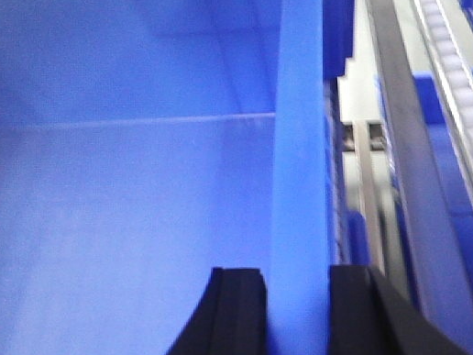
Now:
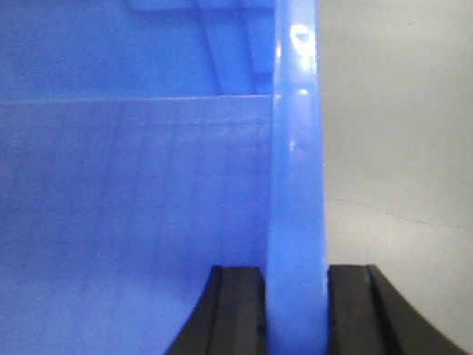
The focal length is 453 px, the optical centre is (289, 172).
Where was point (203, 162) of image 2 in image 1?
[246, 215]
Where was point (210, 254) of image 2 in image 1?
hidden
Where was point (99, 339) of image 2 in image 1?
out of view
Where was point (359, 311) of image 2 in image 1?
on the gripper
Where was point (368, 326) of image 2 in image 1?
on the gripper
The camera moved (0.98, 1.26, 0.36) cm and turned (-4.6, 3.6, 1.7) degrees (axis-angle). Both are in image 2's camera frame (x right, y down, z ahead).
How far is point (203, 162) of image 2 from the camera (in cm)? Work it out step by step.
Same point in image 1: (246, 215)
Lens distortion: small
Without the rotation = (246, 215) rotated by (4.6, -3.6, -1.7) degrees = (218, 180)
Disparity in y = 180 - 162 = 18 px
Pixels from centre = 180 - 172 = 8 px
Depth = (focal length · move down - pixels from centre · move ahead) / disparity = (453 · 1.26 - 8 · 0.36) / 18 = (570.78 - 2.88) / 18 = 567.9 / 18 = 31.5 cm
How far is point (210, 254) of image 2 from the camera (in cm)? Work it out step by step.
Same point in image 1: hidden, so can't triangulate
Depth ≈ 28.4 cm
